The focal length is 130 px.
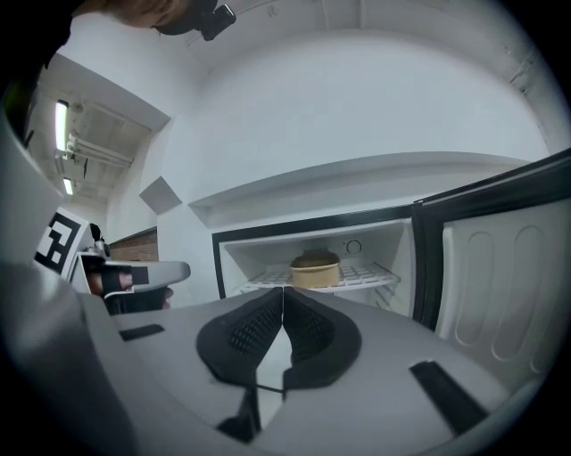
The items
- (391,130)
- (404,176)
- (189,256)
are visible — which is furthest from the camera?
(189,256)

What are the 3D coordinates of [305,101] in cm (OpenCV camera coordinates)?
(9.9, -62.4, 53.2)

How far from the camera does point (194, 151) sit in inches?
28.70

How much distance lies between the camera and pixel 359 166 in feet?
1.704

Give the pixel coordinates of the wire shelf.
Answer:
[369,276]

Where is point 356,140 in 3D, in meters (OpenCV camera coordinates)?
(0.287, -0.345, 0.459)

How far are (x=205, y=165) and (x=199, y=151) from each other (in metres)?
0.150

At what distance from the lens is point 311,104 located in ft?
1.712

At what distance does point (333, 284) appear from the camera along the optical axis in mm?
252

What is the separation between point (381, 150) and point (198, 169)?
3.111 ft

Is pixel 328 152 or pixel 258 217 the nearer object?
pixel 328 152

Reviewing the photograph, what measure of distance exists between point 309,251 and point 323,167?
0.348 metres

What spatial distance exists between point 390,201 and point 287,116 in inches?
25.37

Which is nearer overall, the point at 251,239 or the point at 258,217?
the point at 251,239

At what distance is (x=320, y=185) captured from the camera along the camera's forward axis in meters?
0.644

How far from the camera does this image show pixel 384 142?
16.68 inches

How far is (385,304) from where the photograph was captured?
25.7cm

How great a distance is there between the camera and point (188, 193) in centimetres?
71.2

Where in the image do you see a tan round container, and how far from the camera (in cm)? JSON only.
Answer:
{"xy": [315, 271], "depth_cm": 25.4}
